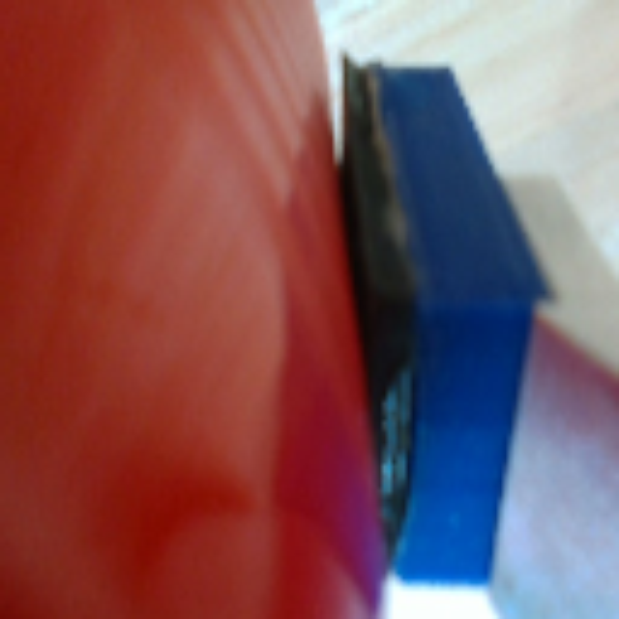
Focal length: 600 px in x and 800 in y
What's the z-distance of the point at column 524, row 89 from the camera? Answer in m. 0.359 meters or so.
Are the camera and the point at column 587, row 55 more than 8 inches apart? yes
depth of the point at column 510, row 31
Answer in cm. 34.6 centimeters.
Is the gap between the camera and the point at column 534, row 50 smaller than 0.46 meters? yes
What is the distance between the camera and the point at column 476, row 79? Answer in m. Approximately 0.353 meters.
